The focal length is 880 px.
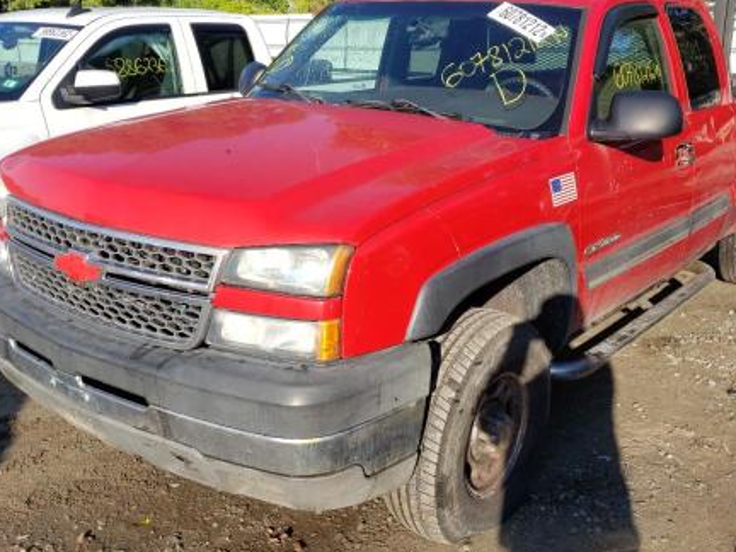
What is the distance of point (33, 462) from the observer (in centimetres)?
393

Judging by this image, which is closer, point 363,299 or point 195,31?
point 363,299

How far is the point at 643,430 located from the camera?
4.20 meters

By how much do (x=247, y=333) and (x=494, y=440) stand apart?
3.81 ft

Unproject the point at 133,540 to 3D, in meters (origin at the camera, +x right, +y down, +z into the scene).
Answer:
(-0.87, 0.99, 3.35)

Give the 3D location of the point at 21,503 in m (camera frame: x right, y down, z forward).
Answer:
(-1.39, 0.91, 3.61)

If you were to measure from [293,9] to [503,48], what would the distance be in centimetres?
2979

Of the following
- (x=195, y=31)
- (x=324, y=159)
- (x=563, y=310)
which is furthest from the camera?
(x=195, y=31)

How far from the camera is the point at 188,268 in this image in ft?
8.82

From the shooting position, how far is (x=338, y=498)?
2686mm

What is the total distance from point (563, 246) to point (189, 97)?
12.1ft

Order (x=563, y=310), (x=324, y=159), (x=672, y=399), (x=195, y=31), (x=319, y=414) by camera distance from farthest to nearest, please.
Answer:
(x=195, y=31) → (x=672, y=399) → (x=563, y=310) → (x=324, y=159) → (x=319, y=414)

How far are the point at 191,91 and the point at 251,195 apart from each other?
3911 millimetres

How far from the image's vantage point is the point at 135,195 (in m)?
2.83

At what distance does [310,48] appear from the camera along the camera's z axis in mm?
4452

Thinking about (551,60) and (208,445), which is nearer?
(208,445)

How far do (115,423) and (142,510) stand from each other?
843 mm

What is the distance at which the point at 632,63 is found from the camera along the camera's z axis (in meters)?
4.12

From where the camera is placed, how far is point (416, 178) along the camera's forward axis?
2.89 metres

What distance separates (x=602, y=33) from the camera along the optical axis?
380cm

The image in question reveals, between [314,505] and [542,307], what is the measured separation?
1.31 meters

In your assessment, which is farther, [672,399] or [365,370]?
[672,399]

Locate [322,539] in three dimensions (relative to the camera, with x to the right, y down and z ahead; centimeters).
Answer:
(-17, 100, 337)
